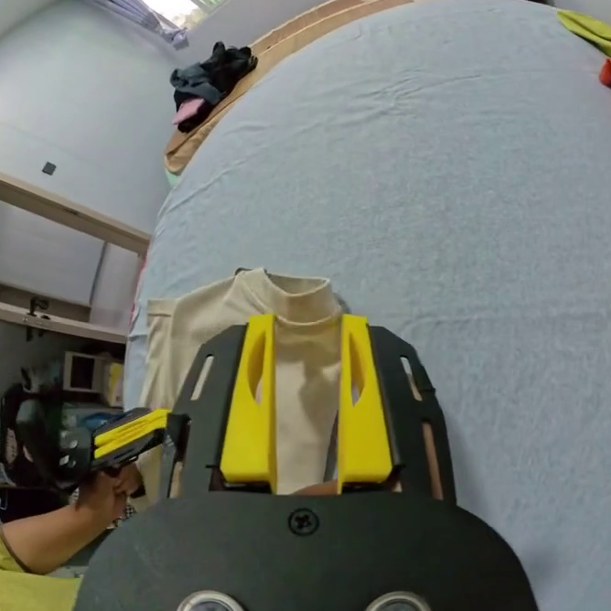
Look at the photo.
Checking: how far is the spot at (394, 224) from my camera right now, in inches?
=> The camera sees the spot at (394, 224) at a depth of 11.2 in.
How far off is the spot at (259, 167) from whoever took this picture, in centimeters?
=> Seen from the camera, the spot at (259, 167) lies at a depth of 46.1 cm.
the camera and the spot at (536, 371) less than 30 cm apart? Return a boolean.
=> true
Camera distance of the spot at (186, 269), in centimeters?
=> Measured from the camera, the spot at (186, 269) is 48.6 cm away.
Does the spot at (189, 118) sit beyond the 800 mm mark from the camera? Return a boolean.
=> true
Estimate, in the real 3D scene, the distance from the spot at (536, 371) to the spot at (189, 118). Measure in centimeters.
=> The spot at (189, 118) lies at a distance from the spot at (536, 371) of about 249.4 cm.
